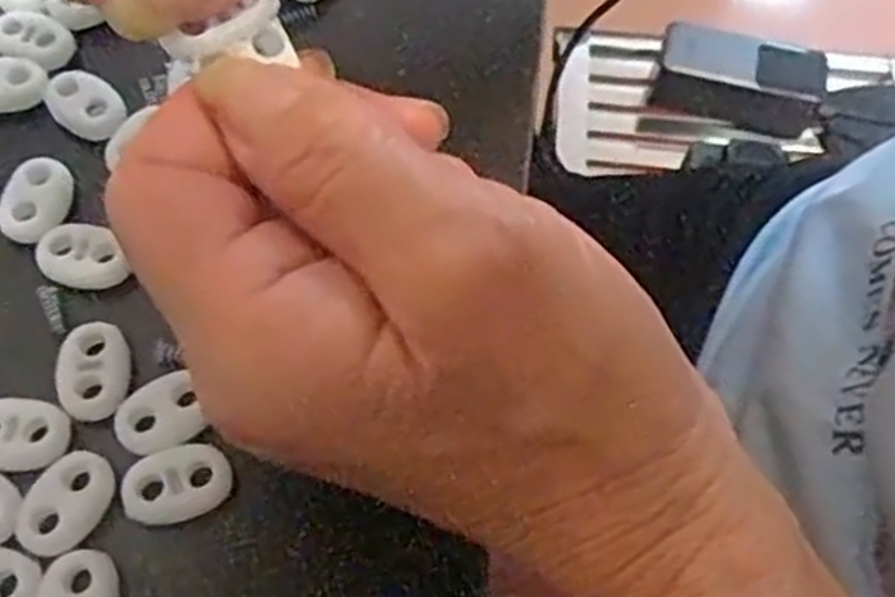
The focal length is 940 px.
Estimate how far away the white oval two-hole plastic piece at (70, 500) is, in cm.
19.6
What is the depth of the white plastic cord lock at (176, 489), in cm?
19.8
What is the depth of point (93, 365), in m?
0.21
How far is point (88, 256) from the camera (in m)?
0.22
